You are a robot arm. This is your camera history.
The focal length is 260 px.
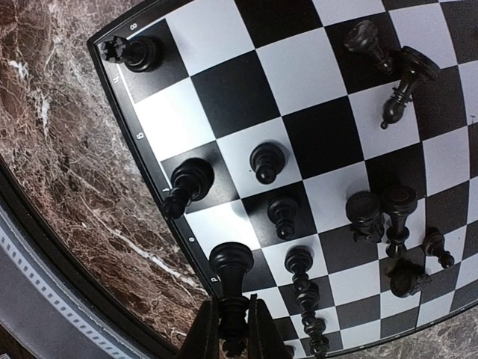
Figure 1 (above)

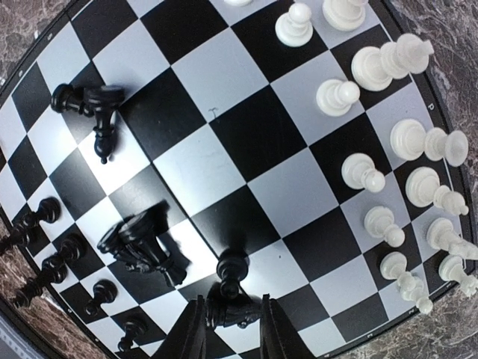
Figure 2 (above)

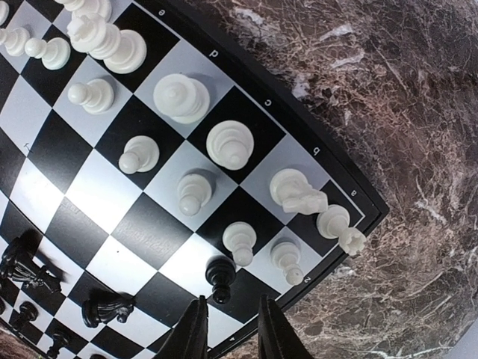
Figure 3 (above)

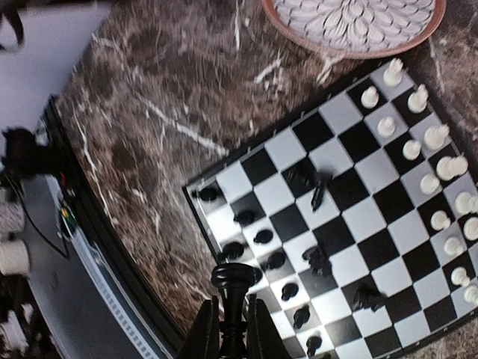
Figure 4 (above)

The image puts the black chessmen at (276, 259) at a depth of 0.238 m.
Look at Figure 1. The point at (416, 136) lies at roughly 0.100 m from the camera.
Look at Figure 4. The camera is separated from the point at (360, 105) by 0.211 m.
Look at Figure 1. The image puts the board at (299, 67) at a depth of 0.099 m.
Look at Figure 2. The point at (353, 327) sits 0.129 m from the camera.
